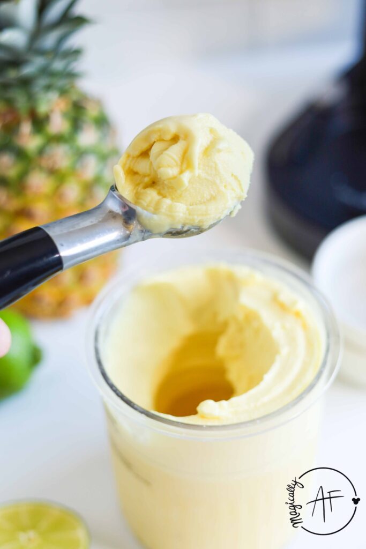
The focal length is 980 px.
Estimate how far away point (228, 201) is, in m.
0.375
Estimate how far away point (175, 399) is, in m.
0.437
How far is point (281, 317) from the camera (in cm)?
41.4
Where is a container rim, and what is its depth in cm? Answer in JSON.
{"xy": [216, 429], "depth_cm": 36.2}
